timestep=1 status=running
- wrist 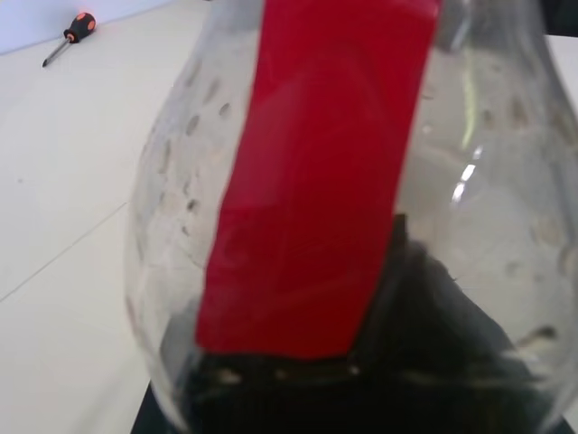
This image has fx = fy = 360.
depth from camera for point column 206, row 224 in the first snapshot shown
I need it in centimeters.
18
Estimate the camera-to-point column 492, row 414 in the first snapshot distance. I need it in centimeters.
8
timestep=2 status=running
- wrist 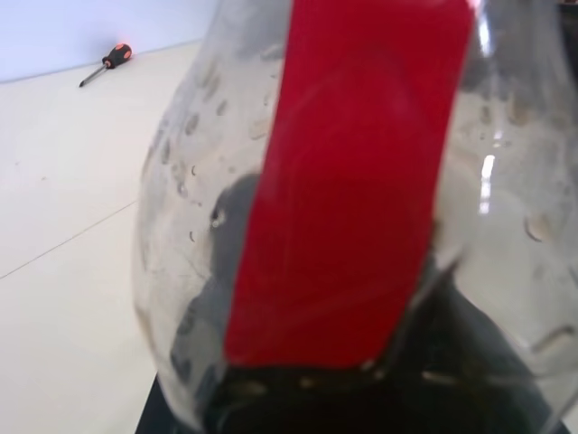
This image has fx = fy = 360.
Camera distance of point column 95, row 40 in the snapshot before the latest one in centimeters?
58
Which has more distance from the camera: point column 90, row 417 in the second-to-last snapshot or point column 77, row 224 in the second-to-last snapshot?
point column 77, row 224 in the second-to-last snapshot
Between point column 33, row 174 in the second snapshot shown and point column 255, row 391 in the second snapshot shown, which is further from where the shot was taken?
point column 33, row 174 in the second snapshot shown
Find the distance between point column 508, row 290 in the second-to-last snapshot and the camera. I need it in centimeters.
15
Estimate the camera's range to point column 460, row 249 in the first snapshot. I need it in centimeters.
16
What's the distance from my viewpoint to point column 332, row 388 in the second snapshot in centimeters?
6
